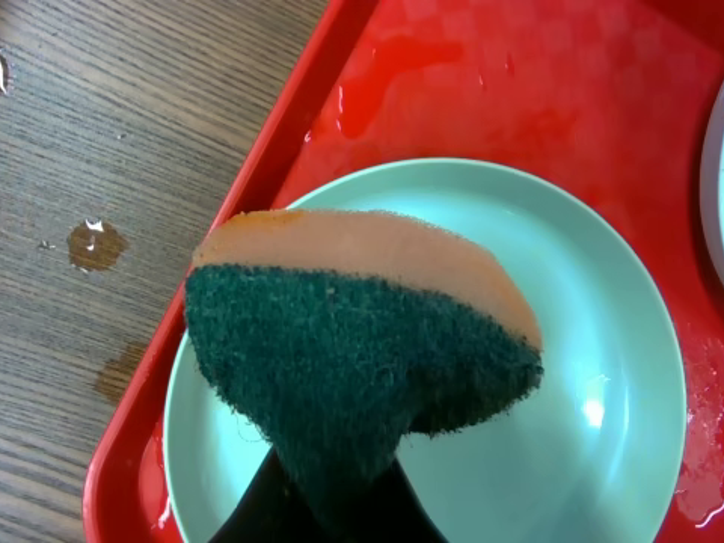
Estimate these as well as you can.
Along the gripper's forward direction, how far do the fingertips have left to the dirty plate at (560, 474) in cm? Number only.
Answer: 7.0
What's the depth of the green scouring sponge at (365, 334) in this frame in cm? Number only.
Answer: 6.8
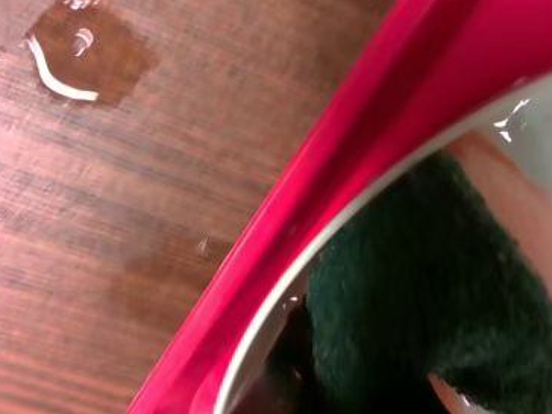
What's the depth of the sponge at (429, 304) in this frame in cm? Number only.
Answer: 7.0
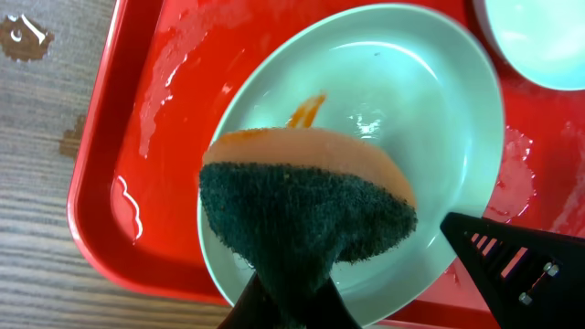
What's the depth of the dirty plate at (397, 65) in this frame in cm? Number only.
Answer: 16.2
